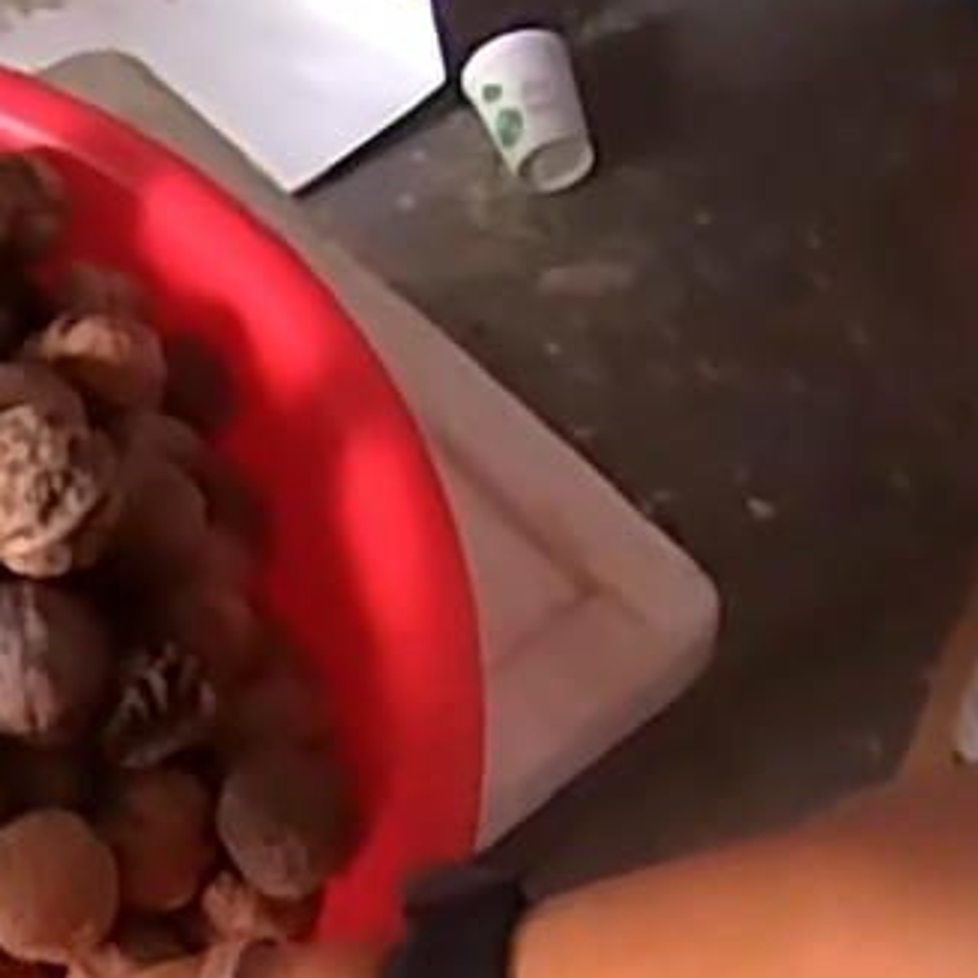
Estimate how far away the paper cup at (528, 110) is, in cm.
126.6
